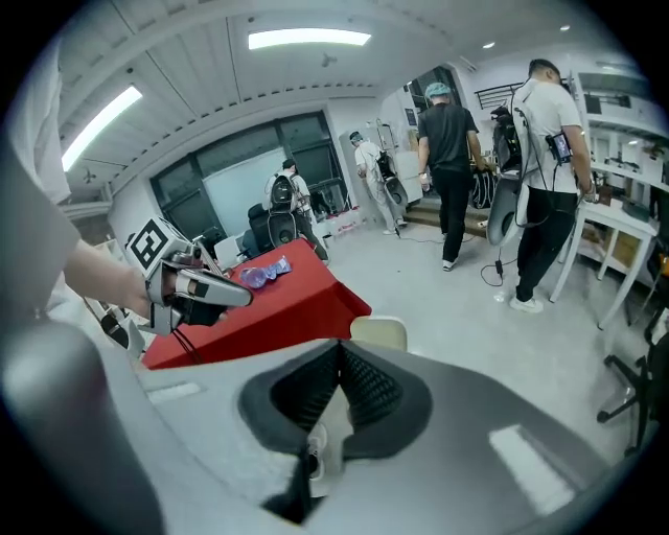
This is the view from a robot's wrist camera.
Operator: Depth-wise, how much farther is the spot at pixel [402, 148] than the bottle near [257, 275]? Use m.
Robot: 2.11 m behind.
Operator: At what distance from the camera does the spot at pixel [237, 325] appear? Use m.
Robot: About 0.36 m from the camera.
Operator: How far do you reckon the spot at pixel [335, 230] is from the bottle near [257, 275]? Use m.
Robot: The distance is about 2.50 m.
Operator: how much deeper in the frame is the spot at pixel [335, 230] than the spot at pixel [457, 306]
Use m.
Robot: It's 1.85 m farther away.
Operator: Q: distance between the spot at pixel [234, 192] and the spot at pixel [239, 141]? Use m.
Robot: roughly 0.98 m
